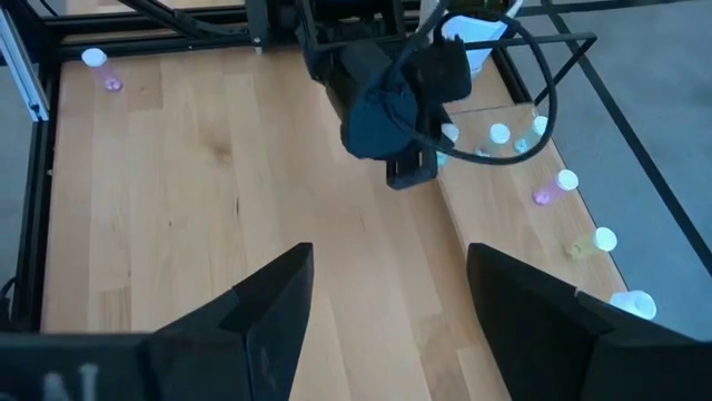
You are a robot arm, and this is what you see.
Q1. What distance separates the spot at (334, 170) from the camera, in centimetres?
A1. 53.4

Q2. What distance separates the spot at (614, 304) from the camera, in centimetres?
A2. 41.1

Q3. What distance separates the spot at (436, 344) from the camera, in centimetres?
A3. 45.3

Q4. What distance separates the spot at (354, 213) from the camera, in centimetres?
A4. 51.1

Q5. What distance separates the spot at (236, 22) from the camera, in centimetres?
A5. 61.4

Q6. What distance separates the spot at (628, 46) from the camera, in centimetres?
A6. 201.4

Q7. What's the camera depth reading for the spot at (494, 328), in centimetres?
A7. 8.8

